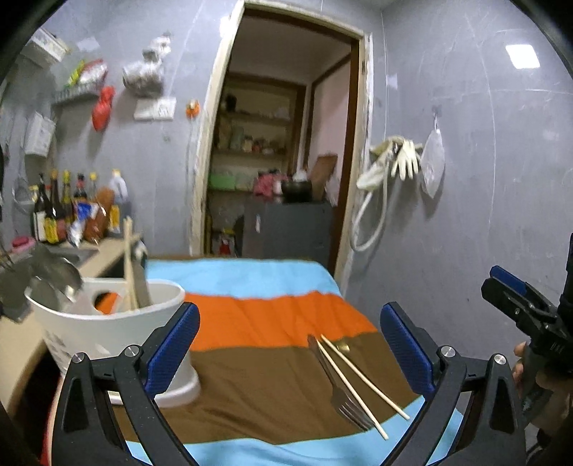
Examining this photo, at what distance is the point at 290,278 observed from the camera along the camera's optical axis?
0.520 m

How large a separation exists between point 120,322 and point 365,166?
1082 millimetres

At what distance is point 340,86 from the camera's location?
1.360 meters

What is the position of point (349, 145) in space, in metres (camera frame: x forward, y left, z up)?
(1.027, -0.319, 0.496)

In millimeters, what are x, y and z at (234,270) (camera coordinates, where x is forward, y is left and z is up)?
(510, 126, -67)

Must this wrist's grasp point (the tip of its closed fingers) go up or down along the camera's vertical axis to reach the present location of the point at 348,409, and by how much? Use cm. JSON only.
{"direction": "down", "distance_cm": 15.4}

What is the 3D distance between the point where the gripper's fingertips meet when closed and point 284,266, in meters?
0.437

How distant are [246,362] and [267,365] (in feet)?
0.092

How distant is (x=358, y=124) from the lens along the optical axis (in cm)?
95.4

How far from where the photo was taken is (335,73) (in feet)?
4.645

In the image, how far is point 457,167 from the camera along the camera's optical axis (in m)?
0.588

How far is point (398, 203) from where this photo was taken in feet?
2.943

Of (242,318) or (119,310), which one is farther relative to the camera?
(242,318)

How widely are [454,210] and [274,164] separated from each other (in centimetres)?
184.1

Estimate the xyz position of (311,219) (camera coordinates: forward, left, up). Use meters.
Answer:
(1.385, -0.149, 0.140)

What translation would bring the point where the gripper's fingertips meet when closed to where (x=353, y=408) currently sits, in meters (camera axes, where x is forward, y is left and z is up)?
(0.059, -0.075, -0.154)

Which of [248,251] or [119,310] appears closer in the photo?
[119,310]

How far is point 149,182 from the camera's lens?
70.8 cm

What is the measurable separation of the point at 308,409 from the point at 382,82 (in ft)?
4.383

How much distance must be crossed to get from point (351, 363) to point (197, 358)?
213 millimetres

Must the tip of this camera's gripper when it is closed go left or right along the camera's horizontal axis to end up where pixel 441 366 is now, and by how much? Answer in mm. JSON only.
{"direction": "right", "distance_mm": 56}

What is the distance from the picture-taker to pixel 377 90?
2.878ft

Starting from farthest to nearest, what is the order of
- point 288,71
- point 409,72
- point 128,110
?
point 288,71 > point 409,72 > point 128,110

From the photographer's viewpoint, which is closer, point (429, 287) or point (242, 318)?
point (242, 318)

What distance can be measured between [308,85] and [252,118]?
27.62 inches

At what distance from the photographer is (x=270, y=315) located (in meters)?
0.377

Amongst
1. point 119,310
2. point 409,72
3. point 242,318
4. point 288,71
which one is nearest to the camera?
point 119,310
